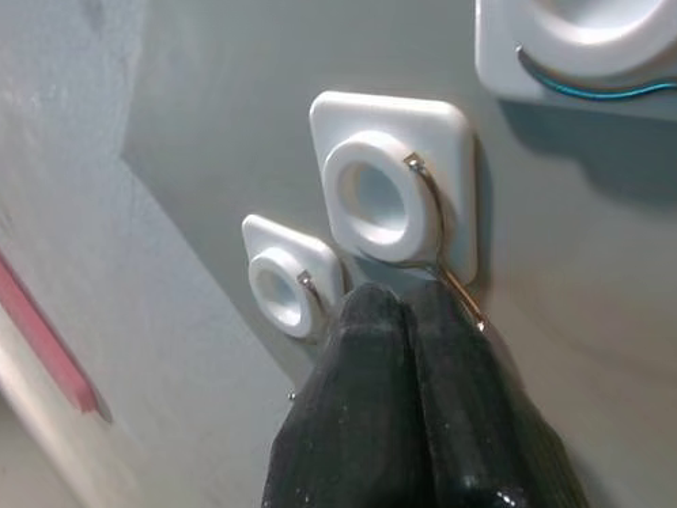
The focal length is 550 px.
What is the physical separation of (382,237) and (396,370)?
0.173 feet

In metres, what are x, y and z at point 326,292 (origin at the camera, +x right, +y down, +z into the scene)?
(-0.003, 0.010, 0.148)

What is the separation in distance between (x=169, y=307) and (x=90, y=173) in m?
0.072

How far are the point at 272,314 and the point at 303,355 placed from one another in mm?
20

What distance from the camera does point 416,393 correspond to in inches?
2.64

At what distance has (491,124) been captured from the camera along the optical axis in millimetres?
94

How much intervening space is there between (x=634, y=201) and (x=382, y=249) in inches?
2.00

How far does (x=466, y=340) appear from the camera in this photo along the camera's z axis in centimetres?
7.3

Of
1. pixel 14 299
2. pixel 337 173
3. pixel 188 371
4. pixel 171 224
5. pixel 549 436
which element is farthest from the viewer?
pixel 14 299

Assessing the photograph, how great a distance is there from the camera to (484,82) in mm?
86

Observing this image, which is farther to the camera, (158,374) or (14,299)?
(14,299)

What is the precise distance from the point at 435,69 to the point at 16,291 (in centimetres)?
55.6

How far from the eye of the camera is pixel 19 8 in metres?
0.236

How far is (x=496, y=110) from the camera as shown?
9.2cm

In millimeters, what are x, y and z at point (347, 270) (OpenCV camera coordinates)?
(2, 5, 144)

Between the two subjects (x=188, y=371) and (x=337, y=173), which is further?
(x=188, y=371)

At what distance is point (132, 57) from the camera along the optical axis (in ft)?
0.597

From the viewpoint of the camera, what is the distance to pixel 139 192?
22.7 centimetres

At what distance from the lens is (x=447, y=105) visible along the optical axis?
98 millimetres

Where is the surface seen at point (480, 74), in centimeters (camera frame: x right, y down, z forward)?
(2.2, -2.8, 8.6)

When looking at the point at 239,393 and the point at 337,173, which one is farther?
the point at 239,393

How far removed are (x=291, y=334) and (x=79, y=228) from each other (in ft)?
0.659

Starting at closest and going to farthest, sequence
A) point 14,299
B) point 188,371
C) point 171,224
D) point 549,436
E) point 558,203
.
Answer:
point 549,436 < point 558,203 < point 171,224 < point 188,371 < point 14,299
